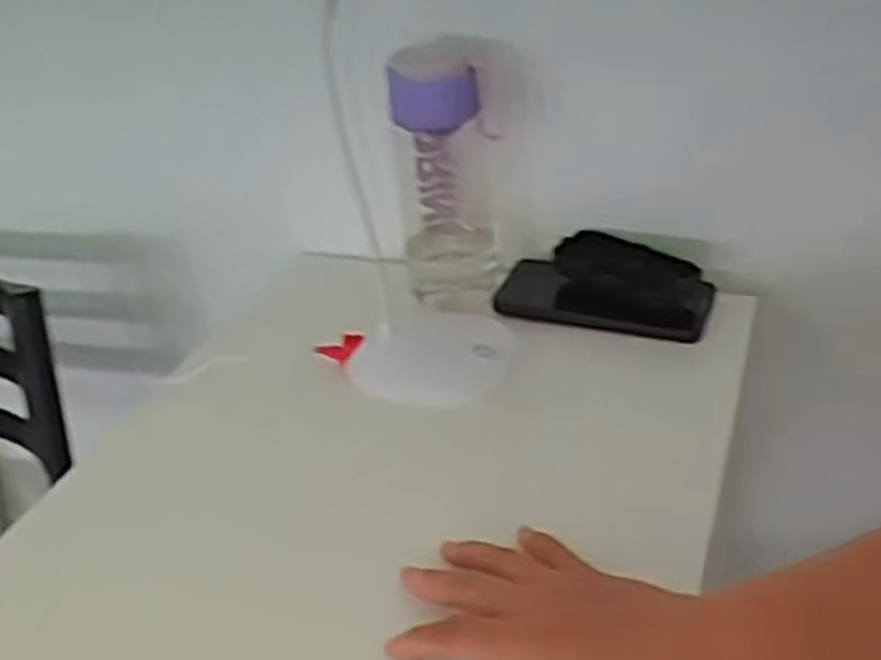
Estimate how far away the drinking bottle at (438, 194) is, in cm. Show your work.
Opposite edges: (436, 40), (464, 310)
Physical size ≈ 20.1 cm
Size in the image = √((464 - 436)² + (310 - 40)²) = 271 px
Focal length ≈ 940 px
Depth = focal length × physical size / size in the image = 940 × 20.1 / 271 = 69.7 cm
